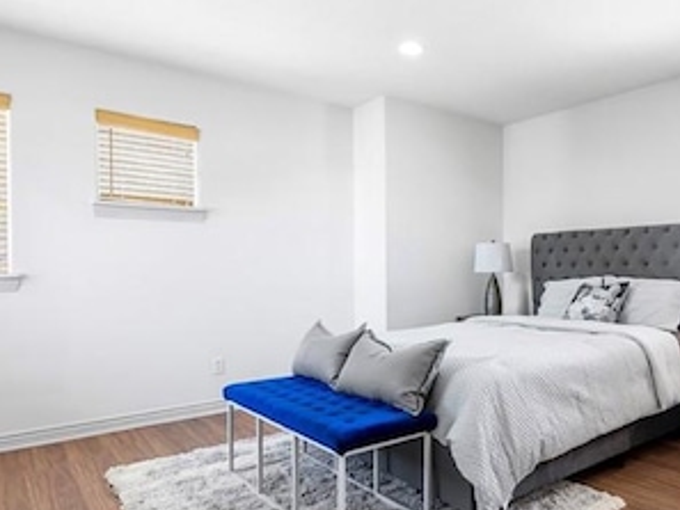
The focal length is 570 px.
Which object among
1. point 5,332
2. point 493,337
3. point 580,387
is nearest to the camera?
point 580,387

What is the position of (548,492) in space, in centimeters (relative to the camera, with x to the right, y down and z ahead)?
(99, 113, 247)

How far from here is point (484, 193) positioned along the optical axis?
522 cm

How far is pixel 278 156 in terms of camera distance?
16.0 feet

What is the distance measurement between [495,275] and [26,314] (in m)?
3.37

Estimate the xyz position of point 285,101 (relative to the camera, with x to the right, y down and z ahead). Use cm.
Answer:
(-34, -121, 491)

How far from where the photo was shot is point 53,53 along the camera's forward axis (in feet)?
13.7

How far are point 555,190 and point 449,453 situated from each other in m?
3.16

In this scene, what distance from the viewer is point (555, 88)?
420 cm

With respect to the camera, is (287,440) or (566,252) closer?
(287,440)

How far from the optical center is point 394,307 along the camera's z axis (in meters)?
4.71

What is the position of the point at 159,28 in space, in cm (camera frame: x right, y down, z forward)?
(-95, -131, 382)

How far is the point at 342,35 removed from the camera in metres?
3.63

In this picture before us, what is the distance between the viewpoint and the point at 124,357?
4280mm

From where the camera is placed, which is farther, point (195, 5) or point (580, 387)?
point (195, 5)

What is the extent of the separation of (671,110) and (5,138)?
14.1ft

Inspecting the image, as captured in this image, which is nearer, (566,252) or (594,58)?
(594,58)

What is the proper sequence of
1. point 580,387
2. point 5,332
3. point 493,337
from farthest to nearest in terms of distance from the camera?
point 5,332 → point 493,337 → point 580,387

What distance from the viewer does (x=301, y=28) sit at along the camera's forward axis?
3597mm

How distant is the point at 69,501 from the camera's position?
3030 mm

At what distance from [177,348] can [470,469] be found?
279cm

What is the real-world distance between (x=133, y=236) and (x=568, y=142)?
3384 mm

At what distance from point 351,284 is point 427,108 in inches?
65.7
